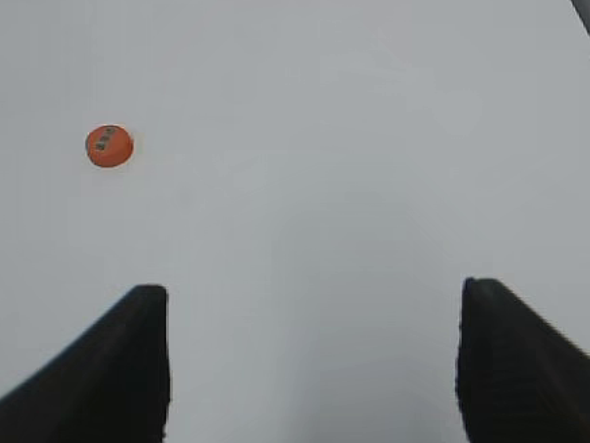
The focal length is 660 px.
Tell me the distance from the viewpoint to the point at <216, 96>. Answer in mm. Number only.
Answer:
505
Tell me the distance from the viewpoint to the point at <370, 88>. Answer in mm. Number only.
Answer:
504
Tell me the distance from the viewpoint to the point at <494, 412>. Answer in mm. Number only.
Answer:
102
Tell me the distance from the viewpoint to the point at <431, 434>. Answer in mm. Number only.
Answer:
355
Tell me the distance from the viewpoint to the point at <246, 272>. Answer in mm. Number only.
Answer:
414
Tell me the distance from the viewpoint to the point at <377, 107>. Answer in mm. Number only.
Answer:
493
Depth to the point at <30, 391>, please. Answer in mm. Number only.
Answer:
86
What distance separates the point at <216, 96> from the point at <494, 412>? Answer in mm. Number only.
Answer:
431
